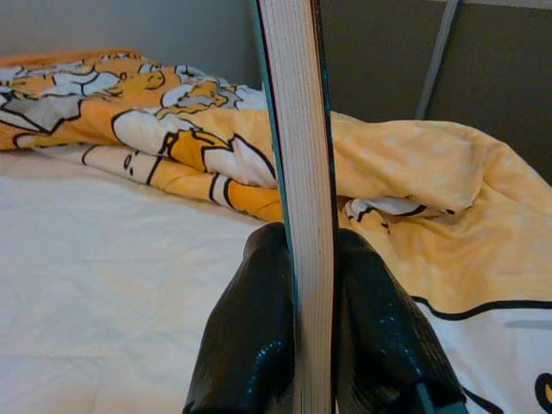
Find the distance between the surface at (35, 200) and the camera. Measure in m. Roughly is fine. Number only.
0.44
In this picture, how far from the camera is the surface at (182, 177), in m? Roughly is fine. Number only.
0.45
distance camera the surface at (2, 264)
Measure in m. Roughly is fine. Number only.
0.35
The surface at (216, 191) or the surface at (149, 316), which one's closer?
surface at (149, 316)
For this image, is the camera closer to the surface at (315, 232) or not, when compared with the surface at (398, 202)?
Yes.
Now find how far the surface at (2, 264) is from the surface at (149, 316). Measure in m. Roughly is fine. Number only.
0.17
